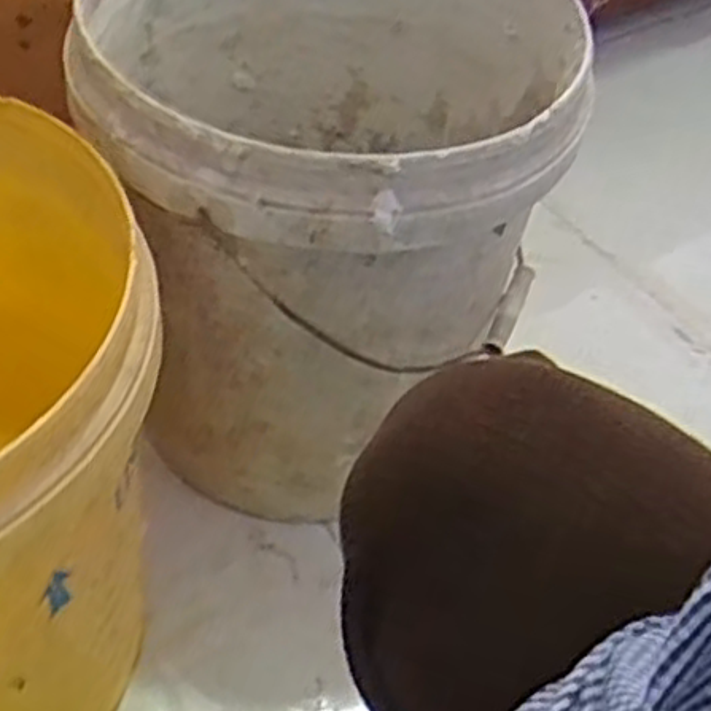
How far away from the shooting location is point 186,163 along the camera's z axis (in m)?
0.527

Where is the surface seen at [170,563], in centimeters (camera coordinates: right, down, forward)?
(-13.7, 15.4, 76.1)

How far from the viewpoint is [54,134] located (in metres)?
0.528

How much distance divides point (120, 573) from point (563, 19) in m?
0.422

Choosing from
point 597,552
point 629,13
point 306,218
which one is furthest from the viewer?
point 629,13

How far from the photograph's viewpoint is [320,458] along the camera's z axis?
2.349ft

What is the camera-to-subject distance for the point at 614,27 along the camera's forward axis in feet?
3.892

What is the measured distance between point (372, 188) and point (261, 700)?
1.234 ft

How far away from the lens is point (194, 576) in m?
0.757

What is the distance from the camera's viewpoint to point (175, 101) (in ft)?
2.545

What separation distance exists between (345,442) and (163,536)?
171 mm

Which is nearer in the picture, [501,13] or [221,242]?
[221,242]

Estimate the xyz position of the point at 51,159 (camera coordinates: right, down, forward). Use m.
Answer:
(-0.165, -0.106, 0.542)

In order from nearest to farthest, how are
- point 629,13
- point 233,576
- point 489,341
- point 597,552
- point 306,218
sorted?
point 597,552 < point 306,218 < point 489,341 < point 233,576 < point 629,13

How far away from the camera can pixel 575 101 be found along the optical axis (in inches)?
22.02

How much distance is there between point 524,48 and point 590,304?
35.0cm

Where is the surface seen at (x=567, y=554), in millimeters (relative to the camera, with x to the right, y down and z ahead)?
(74, 70, 375)

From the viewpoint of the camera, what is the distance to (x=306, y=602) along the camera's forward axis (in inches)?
29.18

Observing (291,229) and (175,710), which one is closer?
(291,229)

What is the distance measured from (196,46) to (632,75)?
0.629 metres

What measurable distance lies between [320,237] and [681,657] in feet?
1.007

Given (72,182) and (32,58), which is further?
(32,58)

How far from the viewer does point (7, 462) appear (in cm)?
40.0
